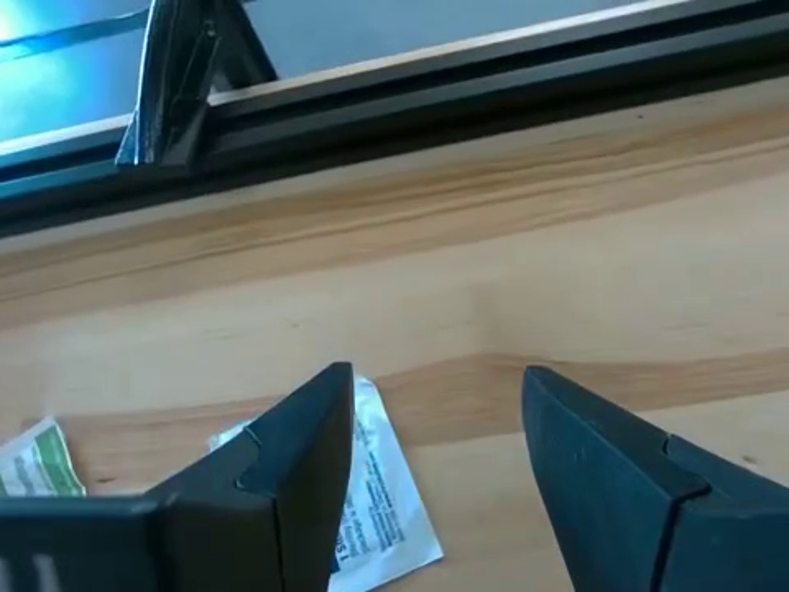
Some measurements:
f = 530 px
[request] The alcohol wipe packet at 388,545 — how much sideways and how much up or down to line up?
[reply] You'd go 0.013 m to the left and 0.046 m down.
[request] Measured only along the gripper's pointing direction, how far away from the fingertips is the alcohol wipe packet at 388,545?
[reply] Still 0.007 m.
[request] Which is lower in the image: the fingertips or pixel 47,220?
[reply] The fingertips are lower in the image.
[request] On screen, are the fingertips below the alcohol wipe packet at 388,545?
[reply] No.
